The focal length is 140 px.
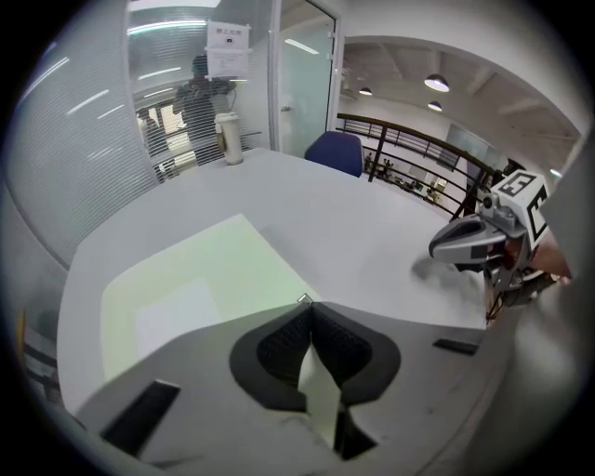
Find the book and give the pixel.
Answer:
(186, 279)

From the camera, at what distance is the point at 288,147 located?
55.36 inches

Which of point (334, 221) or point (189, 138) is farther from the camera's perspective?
point (189, 138)

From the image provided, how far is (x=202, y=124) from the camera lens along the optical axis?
0.695 meters

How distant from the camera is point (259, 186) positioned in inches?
13.88

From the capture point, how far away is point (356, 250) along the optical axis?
0.710ft

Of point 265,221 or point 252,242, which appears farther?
point 265,221

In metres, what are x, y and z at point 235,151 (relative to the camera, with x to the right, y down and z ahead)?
(-0.255, -0.311, 0.442)

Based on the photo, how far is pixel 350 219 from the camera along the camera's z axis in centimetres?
26.9

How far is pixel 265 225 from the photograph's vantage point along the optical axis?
9.78 inches

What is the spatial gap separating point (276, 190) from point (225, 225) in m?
0.203

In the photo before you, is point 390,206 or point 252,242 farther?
point 390,206

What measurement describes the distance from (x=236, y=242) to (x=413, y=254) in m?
0.278

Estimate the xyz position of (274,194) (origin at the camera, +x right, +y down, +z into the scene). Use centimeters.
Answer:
(-7.1, -9.7, 32.4)

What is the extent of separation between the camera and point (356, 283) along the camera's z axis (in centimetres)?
17.7

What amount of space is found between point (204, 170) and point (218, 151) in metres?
0.669

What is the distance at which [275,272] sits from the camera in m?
0.129

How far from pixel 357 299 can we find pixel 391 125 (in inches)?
85.50
